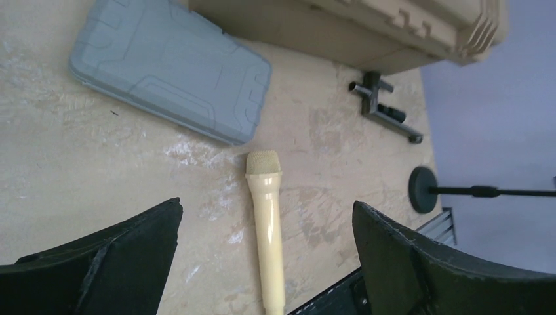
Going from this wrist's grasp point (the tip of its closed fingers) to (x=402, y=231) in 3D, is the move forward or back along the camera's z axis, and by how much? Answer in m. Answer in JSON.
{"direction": "back", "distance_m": 0.047}

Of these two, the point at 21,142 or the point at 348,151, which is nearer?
the point at 21,142

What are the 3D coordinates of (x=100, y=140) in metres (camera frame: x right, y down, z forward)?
(-0.190, -0.021, 0.292)

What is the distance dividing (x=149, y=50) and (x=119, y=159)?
11.9cm

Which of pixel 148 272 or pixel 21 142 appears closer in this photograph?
pixel 148 272

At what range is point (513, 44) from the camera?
1.835ft

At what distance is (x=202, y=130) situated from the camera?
0.33 m

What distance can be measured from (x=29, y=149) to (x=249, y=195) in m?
0.24

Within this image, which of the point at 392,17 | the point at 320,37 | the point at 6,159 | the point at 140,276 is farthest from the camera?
the point at 320,37

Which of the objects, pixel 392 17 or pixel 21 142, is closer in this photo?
pixel 21 142

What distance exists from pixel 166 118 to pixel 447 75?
648 millimetres

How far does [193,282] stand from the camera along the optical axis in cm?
34.0

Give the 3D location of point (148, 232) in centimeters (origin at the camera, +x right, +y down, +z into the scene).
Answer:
(-5.2, 2.8, 10.8)

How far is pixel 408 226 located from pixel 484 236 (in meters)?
0.22

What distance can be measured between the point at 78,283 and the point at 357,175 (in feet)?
1.62

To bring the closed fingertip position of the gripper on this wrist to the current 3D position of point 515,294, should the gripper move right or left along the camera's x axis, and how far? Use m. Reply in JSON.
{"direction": "right", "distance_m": 0.048}

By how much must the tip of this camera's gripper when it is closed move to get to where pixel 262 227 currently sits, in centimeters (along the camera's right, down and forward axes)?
(-1.8, 6.4, 22.0)

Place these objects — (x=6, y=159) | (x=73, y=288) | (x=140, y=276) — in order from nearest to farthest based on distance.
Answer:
1. (x=73, y=288)
2. (x=140, y=276)
3. (x=6, y=159)

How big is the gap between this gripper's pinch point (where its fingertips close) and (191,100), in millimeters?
198

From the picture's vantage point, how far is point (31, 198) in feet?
0.84

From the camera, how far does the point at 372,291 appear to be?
0.12 metres

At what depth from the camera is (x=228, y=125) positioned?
0.33 meters

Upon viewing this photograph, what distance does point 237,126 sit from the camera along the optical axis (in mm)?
332

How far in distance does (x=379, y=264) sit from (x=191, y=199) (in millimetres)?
279

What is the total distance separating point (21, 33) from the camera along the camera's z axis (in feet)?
0.85

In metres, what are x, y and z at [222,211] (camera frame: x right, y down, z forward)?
(-0.078, 0.067, 0.367)

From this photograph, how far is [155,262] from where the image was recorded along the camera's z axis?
0.12 m
